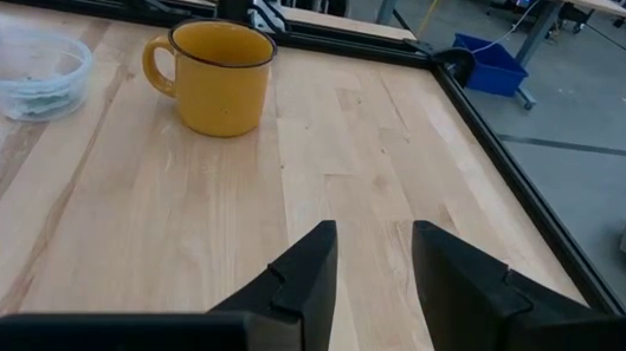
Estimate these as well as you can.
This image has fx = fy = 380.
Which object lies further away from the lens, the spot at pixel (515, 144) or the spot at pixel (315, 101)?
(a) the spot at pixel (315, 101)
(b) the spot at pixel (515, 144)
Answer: (b) the spot at pixel (515, 144)
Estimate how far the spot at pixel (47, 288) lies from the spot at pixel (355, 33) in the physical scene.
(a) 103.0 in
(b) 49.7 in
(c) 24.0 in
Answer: (c) 24.0 in
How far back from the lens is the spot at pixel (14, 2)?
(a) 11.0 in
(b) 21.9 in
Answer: (b) 21.9 in
